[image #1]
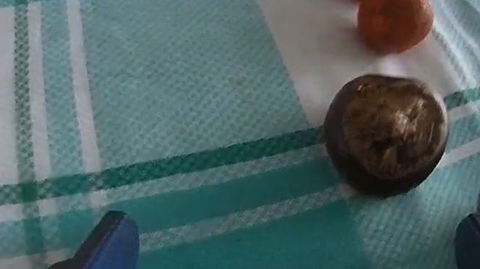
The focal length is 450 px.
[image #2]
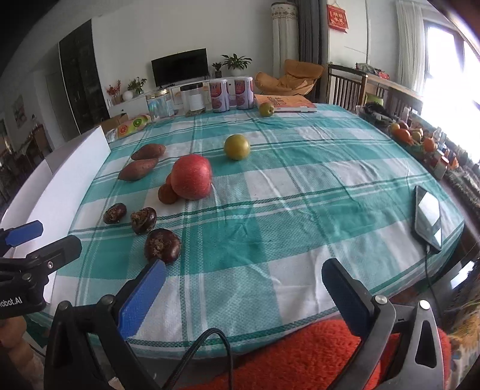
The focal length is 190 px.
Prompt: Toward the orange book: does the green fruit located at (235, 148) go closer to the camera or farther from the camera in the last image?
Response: farther

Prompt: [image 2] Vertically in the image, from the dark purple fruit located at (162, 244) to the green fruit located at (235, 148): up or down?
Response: up

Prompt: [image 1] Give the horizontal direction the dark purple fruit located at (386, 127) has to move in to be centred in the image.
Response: left

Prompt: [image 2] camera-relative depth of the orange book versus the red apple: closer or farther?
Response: farther

